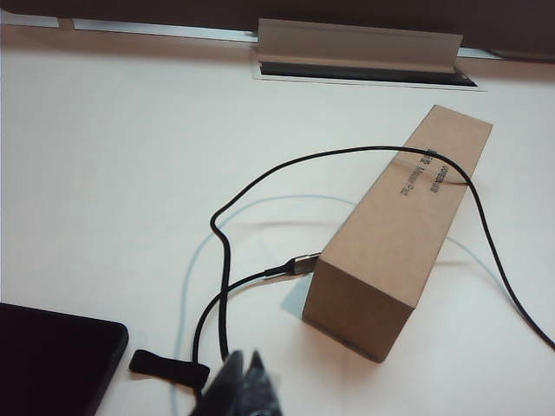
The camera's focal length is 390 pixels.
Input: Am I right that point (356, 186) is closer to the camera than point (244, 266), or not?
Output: No.
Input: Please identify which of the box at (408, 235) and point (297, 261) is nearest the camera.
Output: It's the box at (408, 235).
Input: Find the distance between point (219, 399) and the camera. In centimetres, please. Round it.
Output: Somewhere near 8 centimetres.
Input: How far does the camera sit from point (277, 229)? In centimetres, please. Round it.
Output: It's about 37 centimetres away.
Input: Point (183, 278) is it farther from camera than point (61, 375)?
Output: Yes.
